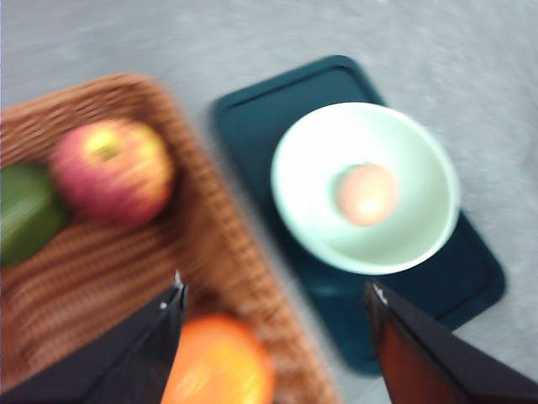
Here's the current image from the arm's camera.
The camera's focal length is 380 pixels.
Prompt: In the picture, would the green fruit located at (x=34, y=214) be moved right or left to get to the egg?
Response: right

Prompt: Does the egg measure over 0.1 m across?
Response: No

Prompt: The egg: which way does the woven wicker basket located at (x=97, y=273) have to move to get there, right or left?
Response: right

Prompt: Using the wrist camera's axes, express the position of the egg located at (x=366, y=197) relative to the orange located at (x=223, y=366) as left/right, up/down and forward/back distances. (in m) Roughly is fine. Use signs: + is right and up and forward.
Response: +0.11, +0.10, +0.12

Prompt: Say whether the orange located at (x=223, y=366) appears up or down from the green fruit located at (x=34, y=214) in the image.
Response: down

Prompt: From the camera's view, to reach the orange located at (x=223, y=366), which way must the apple travel horizontally?
Response: right

Prompt: To land on the woven wicker basket located at (x=97, y=273), should the apple move up or down on screen?
Response: down

